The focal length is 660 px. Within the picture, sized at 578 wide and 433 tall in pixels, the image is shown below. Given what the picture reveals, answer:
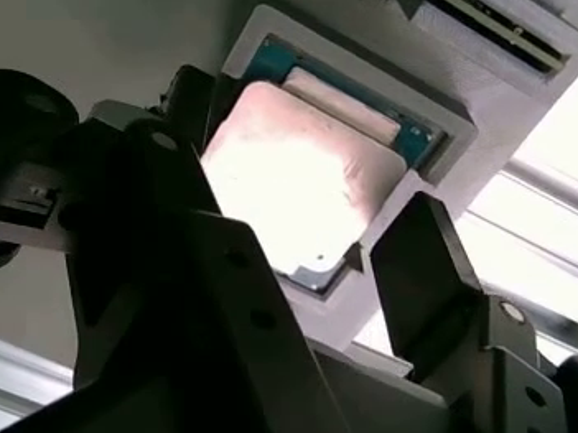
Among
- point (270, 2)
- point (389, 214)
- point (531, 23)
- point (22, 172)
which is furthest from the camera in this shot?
point (389, 214)

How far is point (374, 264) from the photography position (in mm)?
158

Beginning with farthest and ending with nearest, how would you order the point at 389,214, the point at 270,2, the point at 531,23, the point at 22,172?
the point at 389,214
the point at 270,2
the point at 531,23
the point at 22,172

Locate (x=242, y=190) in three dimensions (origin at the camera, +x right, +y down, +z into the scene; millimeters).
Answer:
(-11, -6, 156)

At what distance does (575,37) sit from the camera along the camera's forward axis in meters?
0.126

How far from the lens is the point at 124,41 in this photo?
15.2cm

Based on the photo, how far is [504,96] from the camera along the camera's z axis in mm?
158

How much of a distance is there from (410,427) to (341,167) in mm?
76

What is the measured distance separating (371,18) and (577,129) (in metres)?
0.064

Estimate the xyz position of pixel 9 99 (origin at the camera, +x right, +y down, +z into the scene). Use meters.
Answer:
(-0.045, -0.019, 0.103)

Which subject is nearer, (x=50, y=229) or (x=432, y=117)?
(x=50, y=229)

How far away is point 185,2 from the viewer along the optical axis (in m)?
0.147

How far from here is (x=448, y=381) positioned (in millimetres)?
113

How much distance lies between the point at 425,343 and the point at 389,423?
0.046 meters

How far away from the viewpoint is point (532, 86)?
132mm

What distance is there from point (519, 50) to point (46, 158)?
0.092 metres

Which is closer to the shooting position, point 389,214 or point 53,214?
point 53,214

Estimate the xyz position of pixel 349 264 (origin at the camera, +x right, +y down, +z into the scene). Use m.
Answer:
(0.016, 0.012, 0.172)

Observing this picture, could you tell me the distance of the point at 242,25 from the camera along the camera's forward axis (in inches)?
5.91

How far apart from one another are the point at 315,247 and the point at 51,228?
0.239 feet

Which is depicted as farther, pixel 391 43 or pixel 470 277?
pixel 391 43

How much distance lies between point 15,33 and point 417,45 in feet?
0.310

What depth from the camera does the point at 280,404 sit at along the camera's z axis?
0.231 ft
